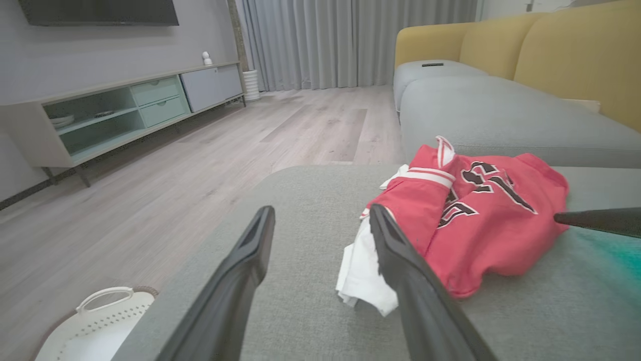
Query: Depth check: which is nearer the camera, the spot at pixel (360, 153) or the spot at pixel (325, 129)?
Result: spot at pixel (360, 153)
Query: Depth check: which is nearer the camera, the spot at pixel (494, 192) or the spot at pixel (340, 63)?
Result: spot at pixel (494, 192)
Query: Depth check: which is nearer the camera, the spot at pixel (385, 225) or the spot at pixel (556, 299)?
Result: spot at pixel (385, 225)
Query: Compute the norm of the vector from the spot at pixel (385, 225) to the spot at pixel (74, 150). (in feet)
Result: 6.5
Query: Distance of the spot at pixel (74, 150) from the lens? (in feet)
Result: 4.6
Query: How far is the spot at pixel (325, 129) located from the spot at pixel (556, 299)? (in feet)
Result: 6.0
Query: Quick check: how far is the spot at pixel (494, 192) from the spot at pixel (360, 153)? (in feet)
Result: 4.0
